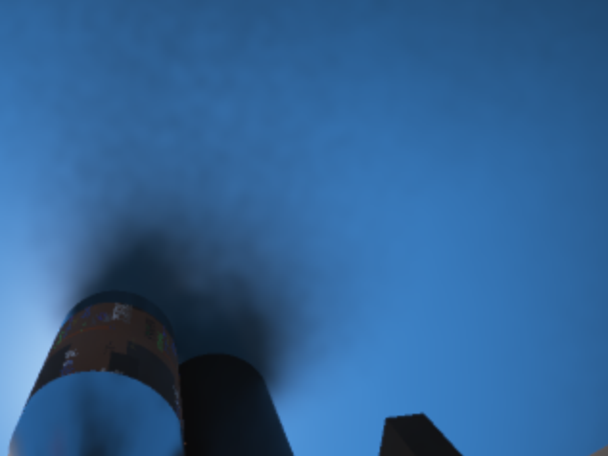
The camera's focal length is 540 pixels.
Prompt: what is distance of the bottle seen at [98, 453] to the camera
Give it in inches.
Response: 4.2

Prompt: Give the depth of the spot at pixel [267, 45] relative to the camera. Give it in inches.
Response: 7.8

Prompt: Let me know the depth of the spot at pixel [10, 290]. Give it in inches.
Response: 7.4

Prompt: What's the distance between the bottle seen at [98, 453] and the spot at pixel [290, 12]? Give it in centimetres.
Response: 16.8

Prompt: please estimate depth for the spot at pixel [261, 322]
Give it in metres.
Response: 0.219

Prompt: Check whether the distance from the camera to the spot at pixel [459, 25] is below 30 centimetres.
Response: yes

